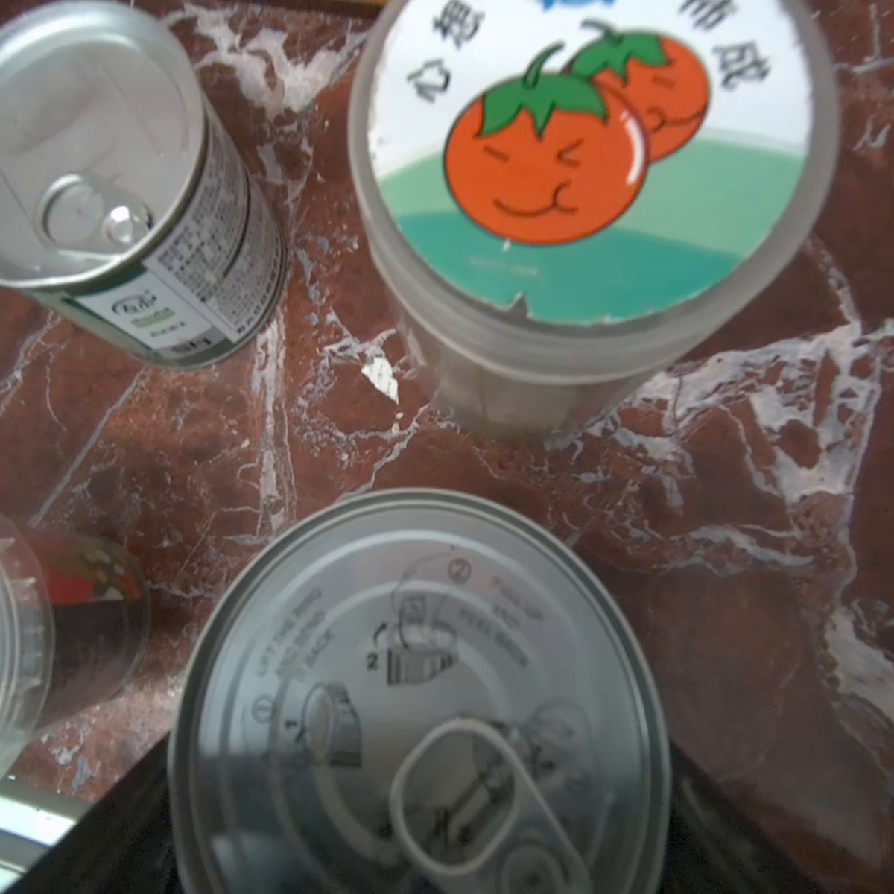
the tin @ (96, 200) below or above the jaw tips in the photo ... above
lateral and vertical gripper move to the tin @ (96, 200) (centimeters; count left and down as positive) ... [+8.1, -8.4]
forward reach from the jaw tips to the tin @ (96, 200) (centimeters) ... 7.8
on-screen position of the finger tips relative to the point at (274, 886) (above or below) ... above
